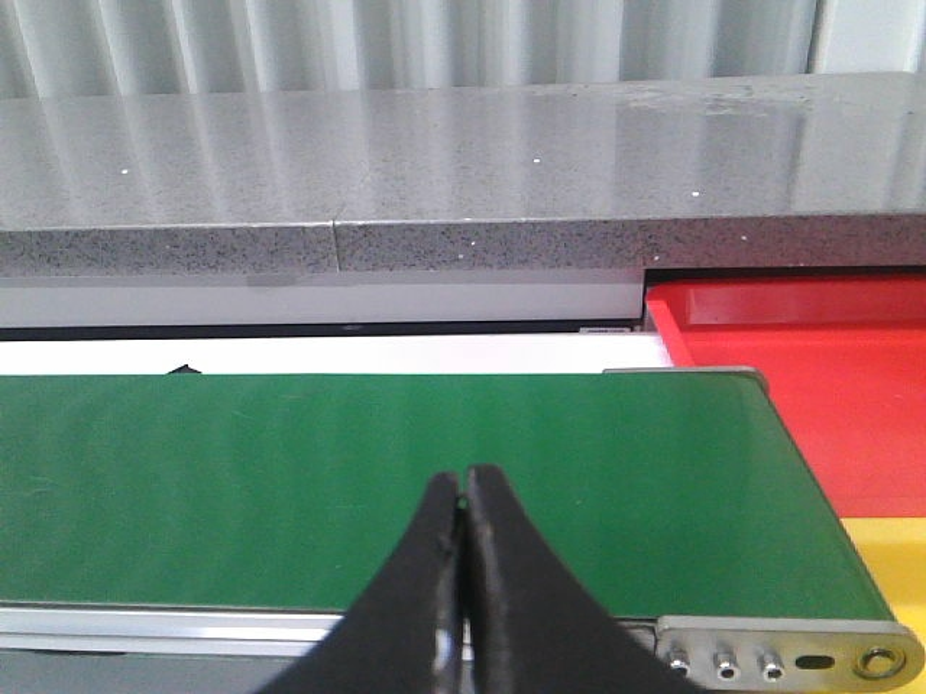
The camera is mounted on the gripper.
The in-plane displacement between the gripper axis and the yellow tray at pixel (896,555) amounts to 181 mm right and 126 mm down.
The estimated depth of the green belt at pixel (363,479) from the camera is 293 mm.
The gap between the jaw tips and the red tray at pixel (810,376) is about 430 mm.
Depth-wise, along the approach, the yellow tray at pixel (896,555) lies in front of the fingers by 155 mm.
The side offset from the fingertips to the green belt at pixel (363,479) works out to 43 mm left.
